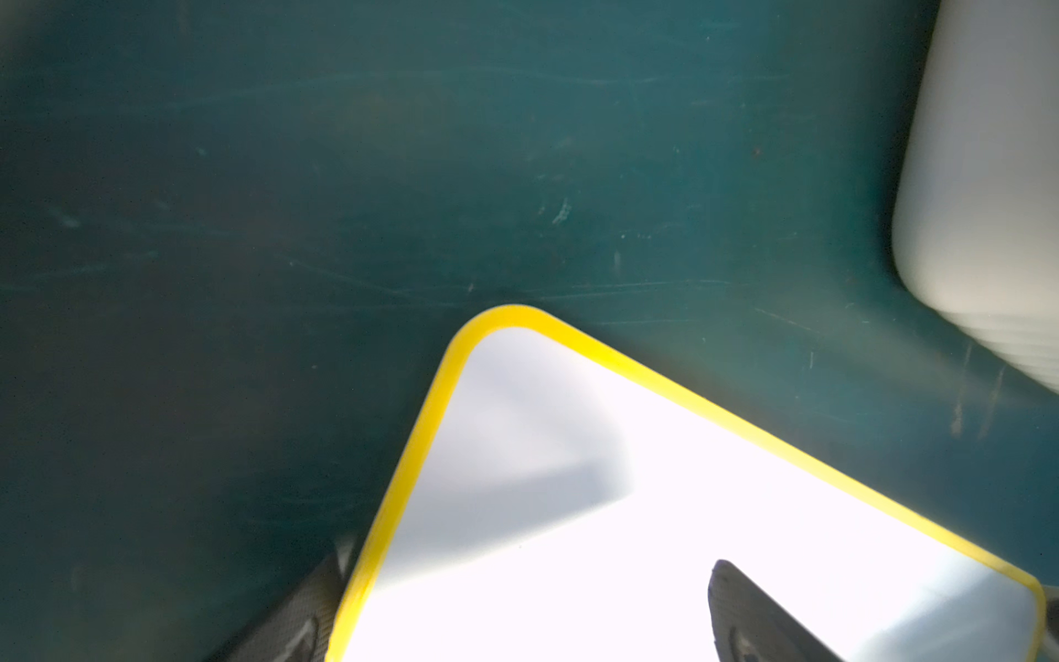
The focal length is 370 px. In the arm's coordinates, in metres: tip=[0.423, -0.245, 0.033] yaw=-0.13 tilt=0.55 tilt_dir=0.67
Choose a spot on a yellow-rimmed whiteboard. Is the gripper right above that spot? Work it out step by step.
Yellow-rimmed whiteboard: at (579, 486)
Going straight down, the gripper lands at: (505, 534)
Error right in the picture ≈ 0.025 m
Error up in the picture ≈ 0.009 m
Picture right, in the arm's axes = (cos(yaw), sin(yaw)) = (cos(-0.13), sin(-0.13)) = (0.992, -0.130)
Picture up, in the arm's axes = (-sin(yaw), cos(yaw)) = (0.130, 0.992)
Move = error right × picture right + error up × picture up = 0.025 × (0.992, -0.130) + 0.009 × (0.130, 0.992) = (0.026, 0.006) m
Target = tip + move = (0.423, -0.245) + (0.026, 0.006) = (0.449, -0.239) m
Distance to move = √(0.026² + 0.006²) = 0.027 m
Lined up (within 0.02 m)? 0.027 ≥ 0.02, so no
